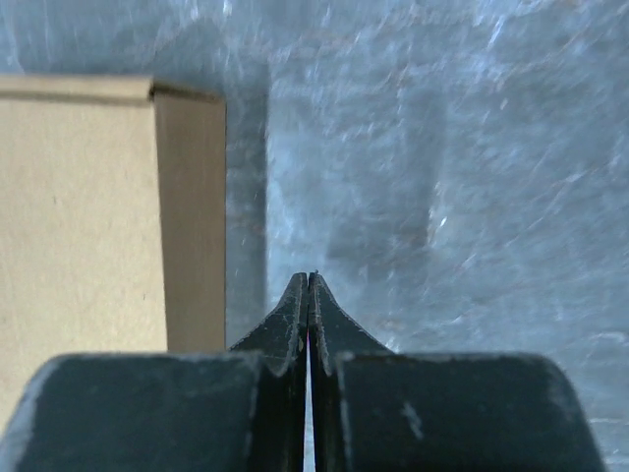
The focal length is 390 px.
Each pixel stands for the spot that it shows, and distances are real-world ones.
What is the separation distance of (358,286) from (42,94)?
13.4 centimetres

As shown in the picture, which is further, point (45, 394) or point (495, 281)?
point (495, 281)

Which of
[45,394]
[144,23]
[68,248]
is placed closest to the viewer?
[45,394]

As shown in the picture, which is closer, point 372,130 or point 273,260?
point 372,130

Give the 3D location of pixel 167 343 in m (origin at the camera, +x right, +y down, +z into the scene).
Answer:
(-0.051, 0.038, 0.134)

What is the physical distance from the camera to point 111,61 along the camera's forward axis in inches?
6.45

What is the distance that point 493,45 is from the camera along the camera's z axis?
0.444 ft

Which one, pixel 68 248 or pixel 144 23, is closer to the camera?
pixel 68 248

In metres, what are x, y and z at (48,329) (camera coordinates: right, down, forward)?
(-0.099, 0.035, 0.143)

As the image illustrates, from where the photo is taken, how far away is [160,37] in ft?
0.515

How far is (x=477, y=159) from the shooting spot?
0.481 feet

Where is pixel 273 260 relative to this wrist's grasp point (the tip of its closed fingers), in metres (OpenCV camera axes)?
(-0.015, -0.008, 0.026)

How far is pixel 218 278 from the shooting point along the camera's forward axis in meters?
0.174

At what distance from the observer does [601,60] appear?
0.428 feet

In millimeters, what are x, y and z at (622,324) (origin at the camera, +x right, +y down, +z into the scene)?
(125, 35, 153)

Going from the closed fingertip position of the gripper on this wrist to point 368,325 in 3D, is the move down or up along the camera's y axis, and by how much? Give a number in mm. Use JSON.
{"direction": "down", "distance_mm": 22}

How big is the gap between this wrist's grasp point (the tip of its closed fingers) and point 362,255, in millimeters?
31

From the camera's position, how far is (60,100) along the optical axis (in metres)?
0.119

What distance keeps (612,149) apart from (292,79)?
12.1cm

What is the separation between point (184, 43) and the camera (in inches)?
6.14

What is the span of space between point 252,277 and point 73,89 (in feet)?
0.331

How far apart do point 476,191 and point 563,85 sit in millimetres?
46

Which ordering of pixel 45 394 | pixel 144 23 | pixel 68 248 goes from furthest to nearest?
pixel 144 23 > pixel 68 248 > pixel 45 394

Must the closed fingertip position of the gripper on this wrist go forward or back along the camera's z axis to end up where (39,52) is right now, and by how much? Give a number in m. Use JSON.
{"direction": "forward", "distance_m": 0.020}

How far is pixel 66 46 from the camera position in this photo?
0.166m

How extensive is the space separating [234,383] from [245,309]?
156mm
